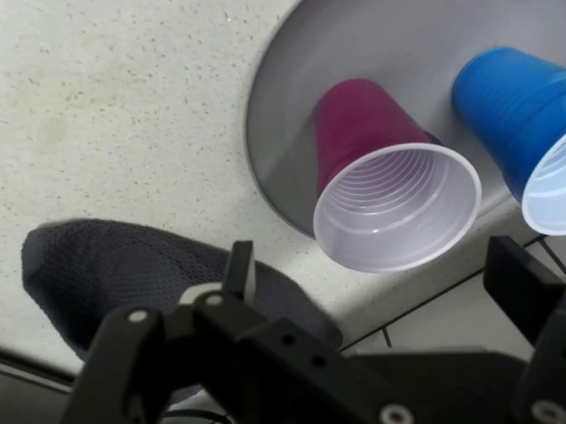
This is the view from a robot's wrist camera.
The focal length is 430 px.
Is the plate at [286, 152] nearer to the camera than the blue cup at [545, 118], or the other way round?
The blue cup
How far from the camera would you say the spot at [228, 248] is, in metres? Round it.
0.41 m
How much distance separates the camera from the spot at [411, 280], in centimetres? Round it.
48 cm
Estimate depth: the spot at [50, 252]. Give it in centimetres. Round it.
35 cm
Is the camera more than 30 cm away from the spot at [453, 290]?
Yes
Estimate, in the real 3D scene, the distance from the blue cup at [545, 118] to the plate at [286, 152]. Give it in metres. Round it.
0.18 m
